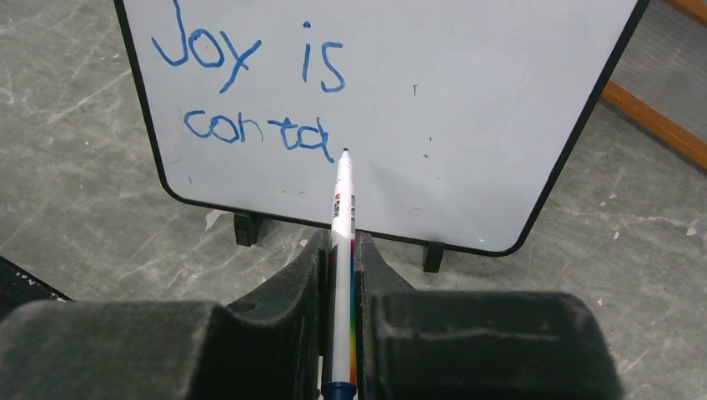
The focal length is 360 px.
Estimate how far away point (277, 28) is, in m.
0.22
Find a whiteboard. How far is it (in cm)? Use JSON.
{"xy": [445, 85], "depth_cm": 22.4}
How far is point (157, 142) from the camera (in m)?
0.27
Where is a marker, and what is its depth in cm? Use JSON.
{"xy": [339, 353], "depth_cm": 10.4}
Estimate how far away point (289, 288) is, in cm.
8.9
